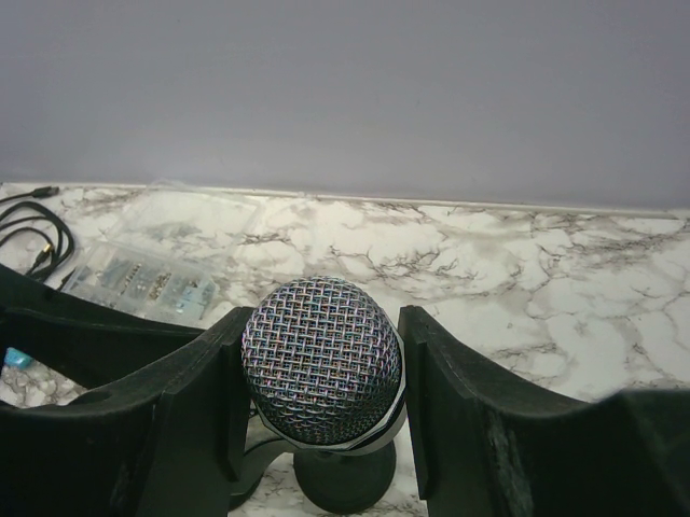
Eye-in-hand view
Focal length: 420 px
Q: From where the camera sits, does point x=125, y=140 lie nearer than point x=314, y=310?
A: no
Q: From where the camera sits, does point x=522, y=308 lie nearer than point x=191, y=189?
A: yes
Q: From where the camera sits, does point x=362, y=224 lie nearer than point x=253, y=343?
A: no
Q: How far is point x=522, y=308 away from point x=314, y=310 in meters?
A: about 0.451m
